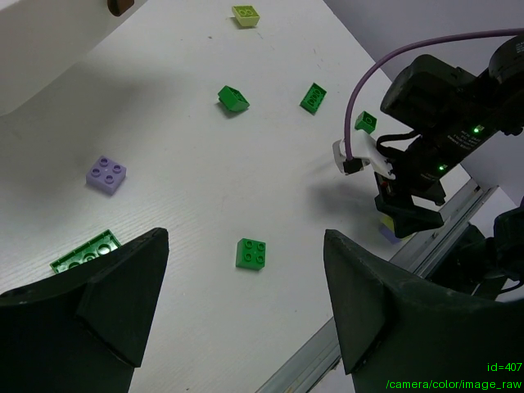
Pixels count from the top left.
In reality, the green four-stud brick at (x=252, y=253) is 0.04m wide.
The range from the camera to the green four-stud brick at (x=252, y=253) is 0.39m.
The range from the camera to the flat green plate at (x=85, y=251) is 0.33m.
